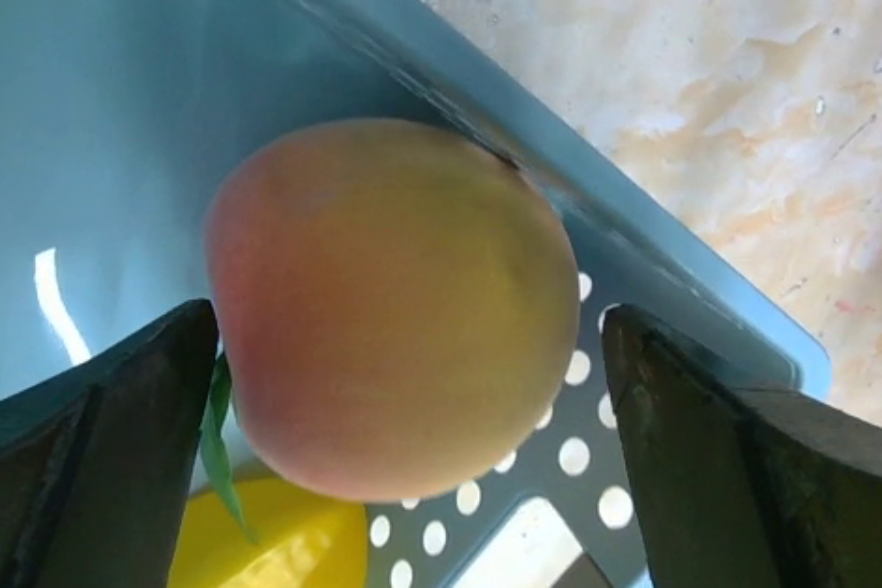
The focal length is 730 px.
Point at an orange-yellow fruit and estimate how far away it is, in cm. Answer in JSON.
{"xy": [390, 264], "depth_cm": 11.6}
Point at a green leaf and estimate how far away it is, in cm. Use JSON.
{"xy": [212, 442], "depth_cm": 14.8}
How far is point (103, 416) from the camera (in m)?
0.097
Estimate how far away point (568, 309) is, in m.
0.134
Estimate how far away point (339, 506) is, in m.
0.182
